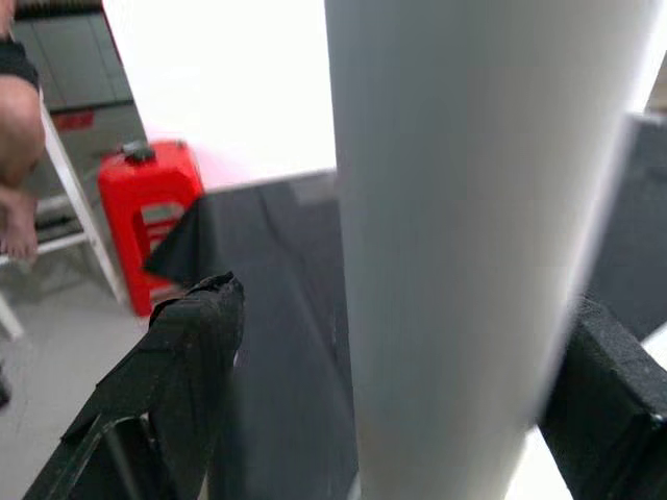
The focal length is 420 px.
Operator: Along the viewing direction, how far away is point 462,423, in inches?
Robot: Its depth is about 2.5 in.
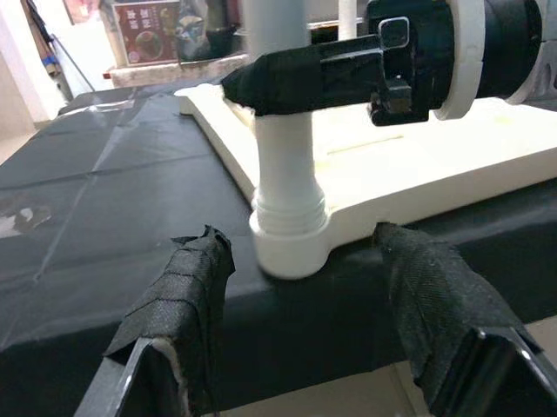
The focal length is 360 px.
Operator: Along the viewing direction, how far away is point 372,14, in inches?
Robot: Its depth is about 5.8 in.
